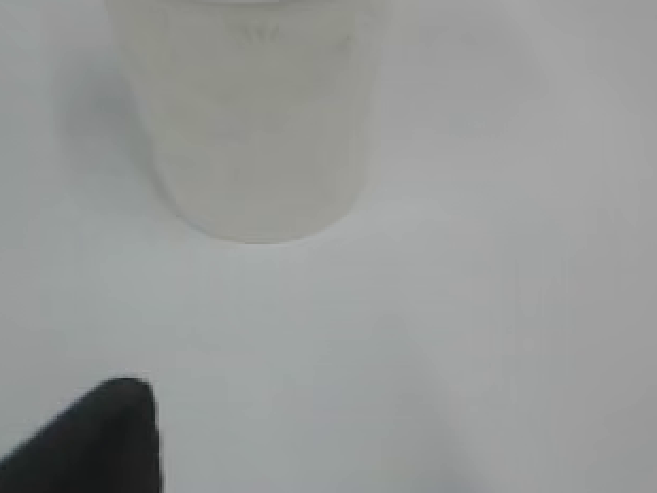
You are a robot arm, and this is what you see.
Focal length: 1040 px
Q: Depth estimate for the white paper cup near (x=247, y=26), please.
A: Close to 20.3 centimetres.
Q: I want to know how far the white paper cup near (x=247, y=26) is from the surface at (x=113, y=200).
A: It's about 8.4 centimetres.
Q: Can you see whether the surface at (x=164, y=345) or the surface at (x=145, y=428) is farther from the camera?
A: The surface at (x=164, y=345) is further away.
